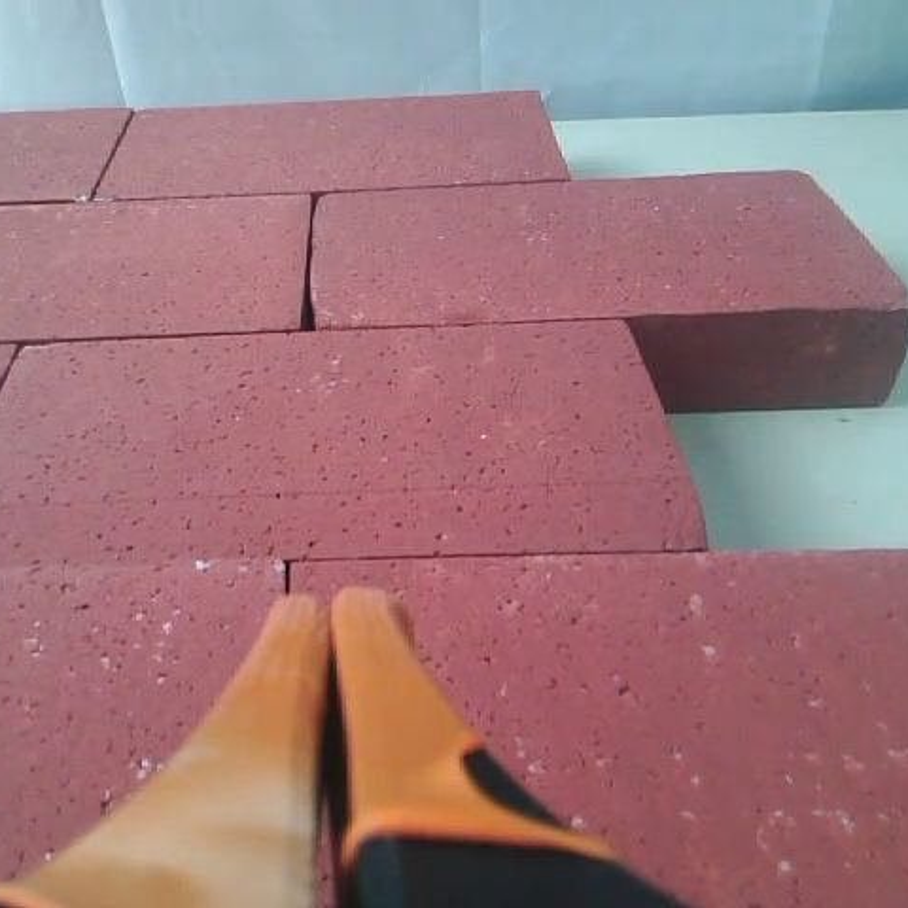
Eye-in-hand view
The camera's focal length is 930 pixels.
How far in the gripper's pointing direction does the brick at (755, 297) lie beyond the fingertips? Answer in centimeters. 25.6
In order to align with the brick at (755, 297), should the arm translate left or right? right
